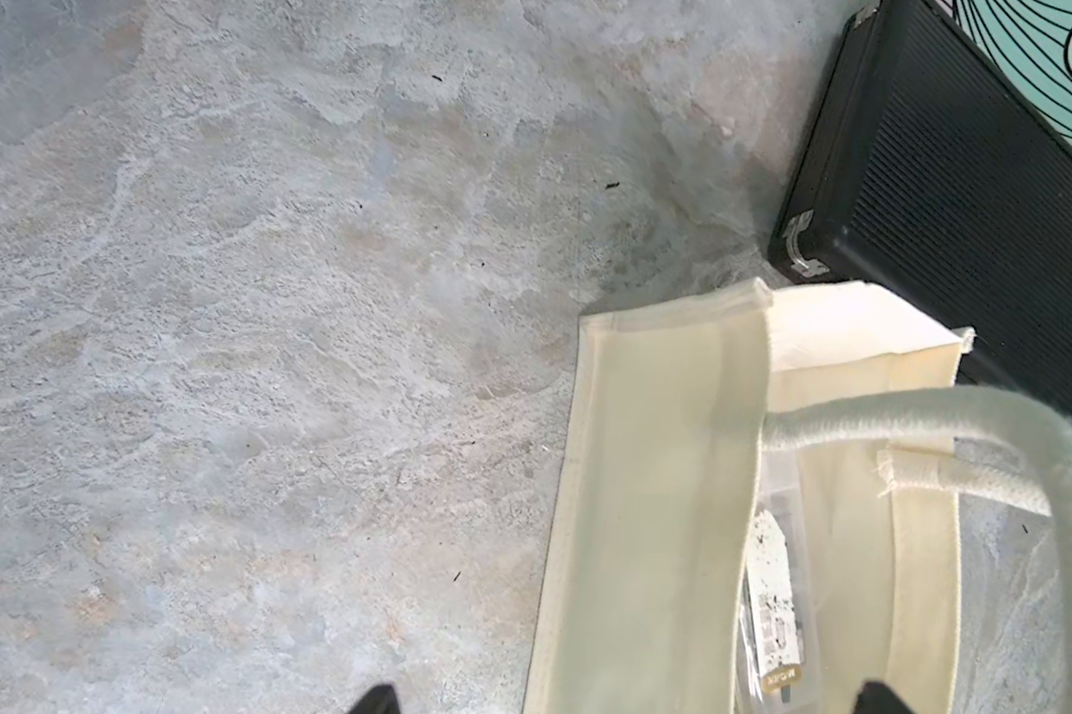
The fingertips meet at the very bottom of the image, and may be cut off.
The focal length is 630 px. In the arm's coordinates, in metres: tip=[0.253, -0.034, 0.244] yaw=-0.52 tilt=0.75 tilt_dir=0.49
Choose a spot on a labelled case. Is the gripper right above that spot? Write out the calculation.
Labelled case: pixel (946, 203)
Spot straight below the gripper: (408, 524)
Error right in the image ≈ 0.335 m
Error up in the image ≈ 0.190 m
Image right, in the arm's axes = (cos(yaw), sin(yaw)) = (cos(-0.52), sin(-0.52)) = (0.868, -0.497)
Image up, in the arm's axes = (-sin(yaw), cos(yaw)) = (0.497, 0.868)
Move = error right × image right + error up × image up = 0.335 × (0.868, -0.497) + 0.190 × (0.497, 0.868) = (0.385, -0.002) m
Target = tip + move = (0.253, -0.034) + (0.385, -0.002) = (0.638, -0.036) m
Distance to move = √(0.385² + (-0.002)²) = 0.385 m
Lined up (within 0.02 m)? 0.385 ≥ 0.02, so no
